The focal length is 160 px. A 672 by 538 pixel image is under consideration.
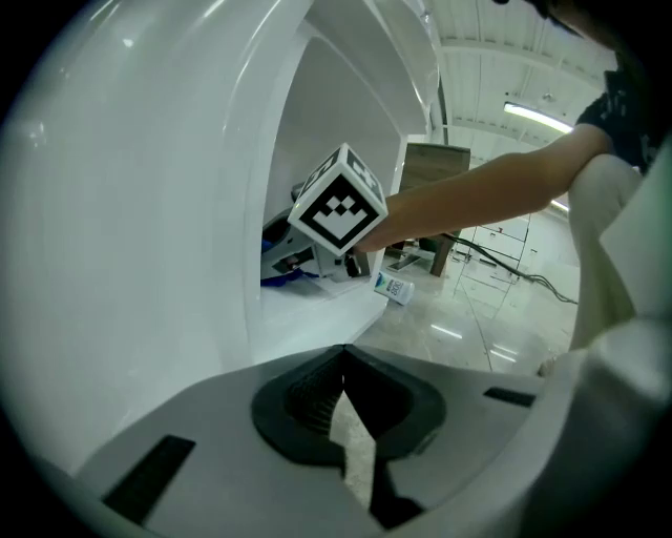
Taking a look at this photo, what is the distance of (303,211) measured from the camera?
123mm

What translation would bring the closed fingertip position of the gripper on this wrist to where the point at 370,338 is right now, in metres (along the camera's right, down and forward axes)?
(0.051, 0.079, 0.165)

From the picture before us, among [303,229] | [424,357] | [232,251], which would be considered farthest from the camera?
[424,357]

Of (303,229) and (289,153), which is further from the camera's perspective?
(289,153)

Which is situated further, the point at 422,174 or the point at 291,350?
the point at 422,174

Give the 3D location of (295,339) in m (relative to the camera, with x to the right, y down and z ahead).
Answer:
(-0.053, 0.090, 0.183)

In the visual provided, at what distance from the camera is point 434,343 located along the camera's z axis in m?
0.281

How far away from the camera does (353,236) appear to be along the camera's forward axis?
0.146 meters

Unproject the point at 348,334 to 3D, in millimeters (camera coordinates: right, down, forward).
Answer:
(15, 102, 228)

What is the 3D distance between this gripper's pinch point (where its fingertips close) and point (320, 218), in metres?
0.099

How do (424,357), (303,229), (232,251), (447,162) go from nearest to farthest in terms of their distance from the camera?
(232,251)
(303,229)
(424,357)
(447,162)

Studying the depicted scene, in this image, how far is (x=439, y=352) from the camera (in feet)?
0.834

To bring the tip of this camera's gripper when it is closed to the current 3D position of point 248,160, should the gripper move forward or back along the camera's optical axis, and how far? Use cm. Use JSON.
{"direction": "back", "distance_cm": 3.6}

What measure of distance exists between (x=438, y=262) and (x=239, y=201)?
979mm

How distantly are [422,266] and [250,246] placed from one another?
44.09 inches

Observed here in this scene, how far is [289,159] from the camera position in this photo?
0.844ft

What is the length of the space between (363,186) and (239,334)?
14.8 centimetres

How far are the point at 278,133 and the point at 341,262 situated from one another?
0.254 meters

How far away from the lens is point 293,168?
0.272 m

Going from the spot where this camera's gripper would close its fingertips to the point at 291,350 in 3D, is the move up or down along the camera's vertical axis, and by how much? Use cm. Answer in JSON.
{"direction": "down", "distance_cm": 4.3}

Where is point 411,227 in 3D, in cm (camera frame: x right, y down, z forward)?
(8.0, -4.4, 16.3)

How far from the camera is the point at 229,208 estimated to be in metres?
0.074

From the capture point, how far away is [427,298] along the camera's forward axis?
49.6cm

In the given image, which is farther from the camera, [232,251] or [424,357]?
[424,357]

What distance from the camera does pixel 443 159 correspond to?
2.299 ft

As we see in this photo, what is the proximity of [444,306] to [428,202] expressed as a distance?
17.65 inches

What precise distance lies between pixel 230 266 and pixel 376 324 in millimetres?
305
